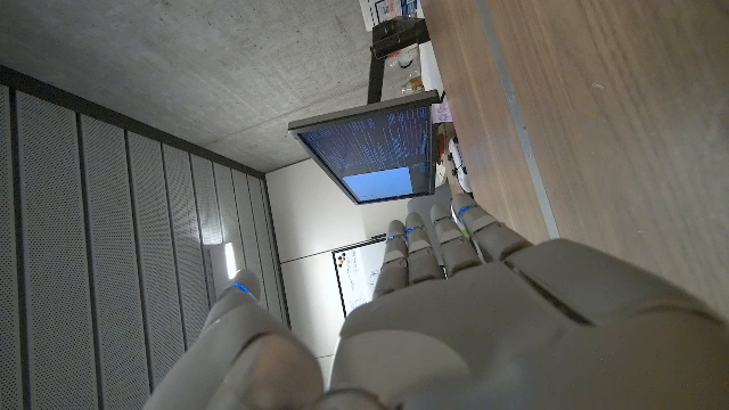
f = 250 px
[request] Judging from the image, how far is the spot at (89, 130) from the spot at (140, 302)?
1) 263 millimetres
2) 460 millimetres
3) 803 millimetres
[reply] 3)
[request] Please report the distance between the lens and the spot at (617, 185).
1) 154 millimetres
2) 445 millimetres
3) 756 millimetres
4) 261 millimetres
[reply] 1)
[request] How much distance separates the camera from the spot at (119, 392)?
1) 2229 millimetres
2) 4642 millimetres
3) 514 millimetres
4) 1070 millimetres
[reply] 4)
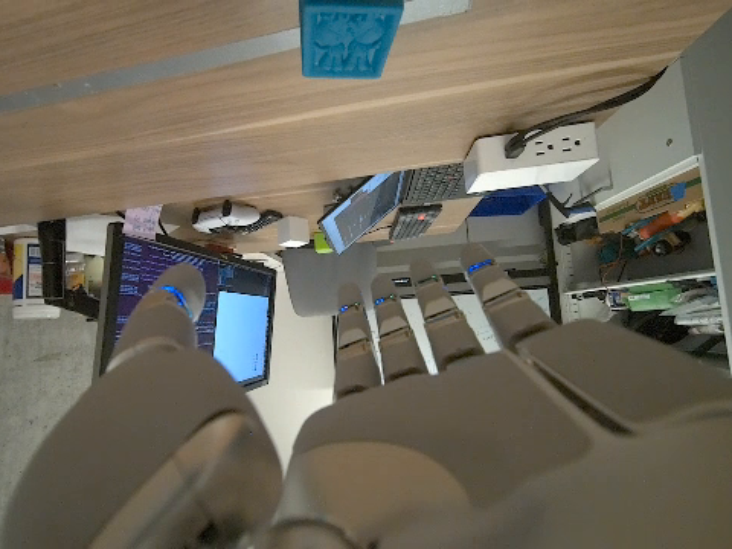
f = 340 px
[request] Judging from the image, how far is the spot at (304, 240) from the spot at (627, 273)?
1) 1764 millimetres
2) 3434 millimetres
[reply] 1)
[request] Please report the distance between the lens and the spot at (232, 58).
1) 558 millimetres
2) 138 millimetres
3) 1121 millimetres
4) 277 millimetres
[reply] 4)
[request] How much distance separates the camera from the spot at (636, 220)?
1) 1017 millimetres
2) 429 millimetres
3) 661 millimetres
4) 1565 millimetres
[reply] 4)
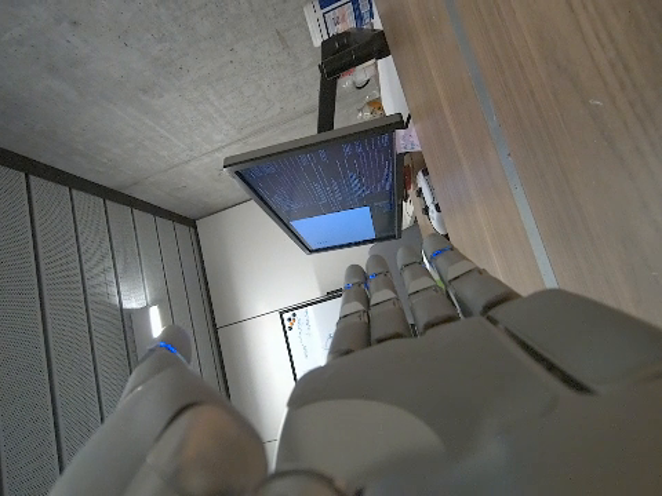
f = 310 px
[request] Judging from the image, how far is the spot at (83, 347) from the spot at (144, 228)?
1) 589 millimetres
2) 1687 millimetres
3) 1188 millimetres
4) 836 millimetres
[reply] 4)
[request] Please report the distance between the lens and the spot at (122, 113).
1) 780 millimetres
2) 1322 millimetres
[reply] 2)
[request] How much distance separates the camera from the spot at (15, 285)?
1) 323 millimetres
2) 1167 millimetres
3) 170 millimetres
4) 614 millimetres
[reply] 2)
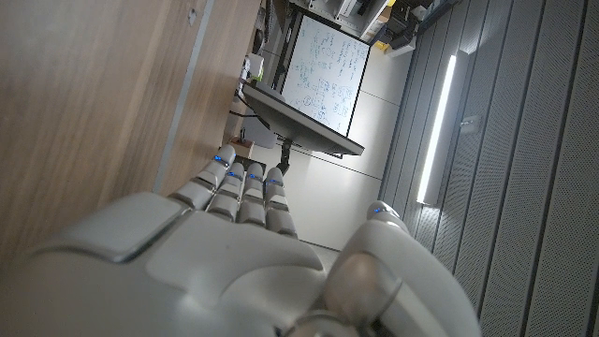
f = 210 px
[request] Judging from the image, how far is the spot at (384, 185) from the spot at (430, 110)?
1) 839 millimetres
2) 431 millimetres
[reply] 1)
[request] Please report the distance between the lens and the spot at (430, 110).
1) 360 millimetres
2) 632 millimetres
3) 1952 millimetres
4) 1111 millimetres
[reply] 3)
[request] How much distance separates the camera from the spot at (362, 36)?
1) 4026 millimetres
2) 2108 millimetres
[reply] 2)
